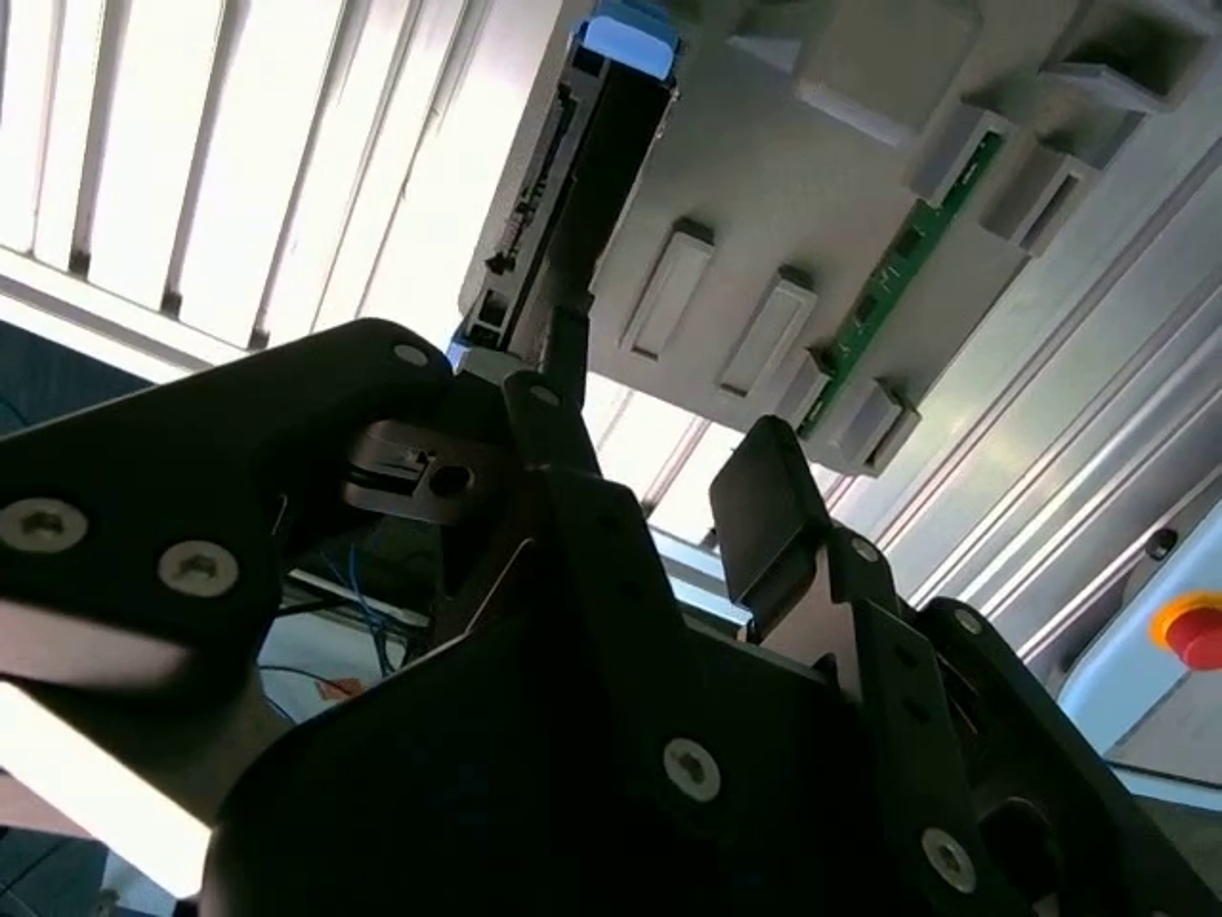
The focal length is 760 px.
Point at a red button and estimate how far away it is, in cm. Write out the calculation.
Position in the image: (1194, 635)
Edge pixels: (1194, 610), (1194, 669)
Apparent span = 669 - 610 = 59 px
True span: about 2.7 cm
Depth = focal length * true span / apparent span = 760 * 2.7 / 59 = 34.8 cm
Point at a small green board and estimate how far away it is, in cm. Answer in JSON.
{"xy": [927, 224], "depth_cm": 28.7}
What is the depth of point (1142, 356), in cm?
33.5
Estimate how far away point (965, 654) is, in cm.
11.3
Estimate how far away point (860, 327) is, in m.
0.31
